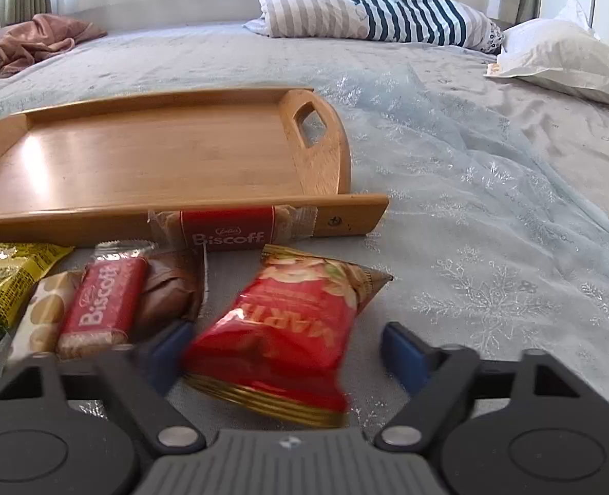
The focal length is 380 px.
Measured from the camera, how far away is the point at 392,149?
32.9 cm

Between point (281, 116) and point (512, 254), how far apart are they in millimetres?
257

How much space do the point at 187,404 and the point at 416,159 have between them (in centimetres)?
26.7

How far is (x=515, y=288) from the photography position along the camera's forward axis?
191mm

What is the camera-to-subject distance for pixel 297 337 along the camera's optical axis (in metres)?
0.12

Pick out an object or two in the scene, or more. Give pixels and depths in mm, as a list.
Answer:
- striped pillow [373,10]: 1062 mm
- white pillow [573,56]: 681 mm
- red nut bag [291,323]: 119 mm
- empty wooden tray [132,164]: 276 mm

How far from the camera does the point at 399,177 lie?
0.937 ft

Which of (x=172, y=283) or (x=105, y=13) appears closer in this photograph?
(x=172, y=283)

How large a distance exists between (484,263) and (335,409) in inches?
5.64

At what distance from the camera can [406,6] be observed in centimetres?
111.4

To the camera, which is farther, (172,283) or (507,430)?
(172,283)

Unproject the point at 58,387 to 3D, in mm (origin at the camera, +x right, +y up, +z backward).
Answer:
(-52, -30, -65)

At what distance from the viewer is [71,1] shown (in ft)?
4.04

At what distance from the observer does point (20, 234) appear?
0.608 feet

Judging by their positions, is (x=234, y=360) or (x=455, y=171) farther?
(x=455, y=171)

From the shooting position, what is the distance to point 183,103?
39.0cm

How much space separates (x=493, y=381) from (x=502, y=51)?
1477 mm

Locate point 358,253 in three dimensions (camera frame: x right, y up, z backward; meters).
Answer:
(0.030, -0.003, -0.215)
